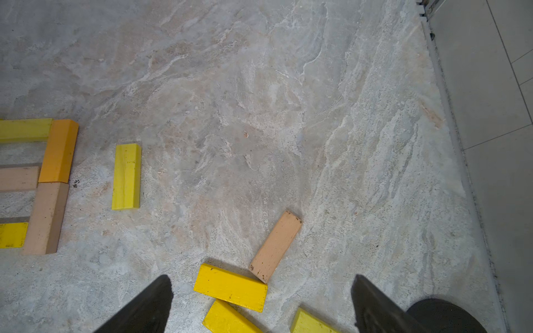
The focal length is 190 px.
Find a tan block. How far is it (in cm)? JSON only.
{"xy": [269, 255], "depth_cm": 24.9}
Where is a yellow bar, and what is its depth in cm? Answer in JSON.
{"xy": [223, 320], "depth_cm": 23.1}
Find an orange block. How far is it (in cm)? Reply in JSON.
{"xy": [54, 169], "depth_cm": 26.9}
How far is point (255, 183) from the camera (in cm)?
28.5
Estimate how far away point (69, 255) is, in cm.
25.7
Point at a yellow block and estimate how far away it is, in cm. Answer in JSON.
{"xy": [219, 283], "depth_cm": 24.0}
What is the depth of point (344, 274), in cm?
25.8
